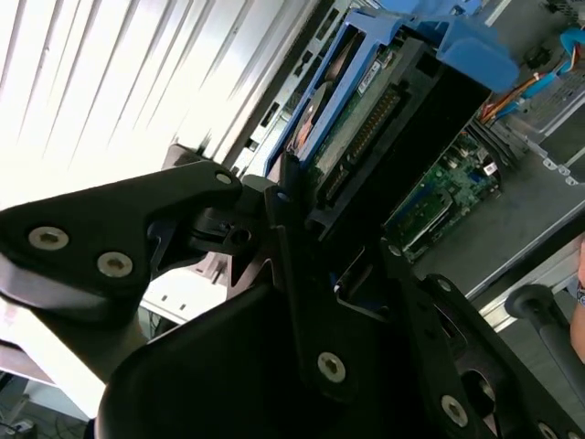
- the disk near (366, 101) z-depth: 4.6 in
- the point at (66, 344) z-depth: 2.5 in
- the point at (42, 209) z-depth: 2.8 in
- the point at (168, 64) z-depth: 19.0 in
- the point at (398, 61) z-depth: 4.2 in
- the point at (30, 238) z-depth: 2.6 in
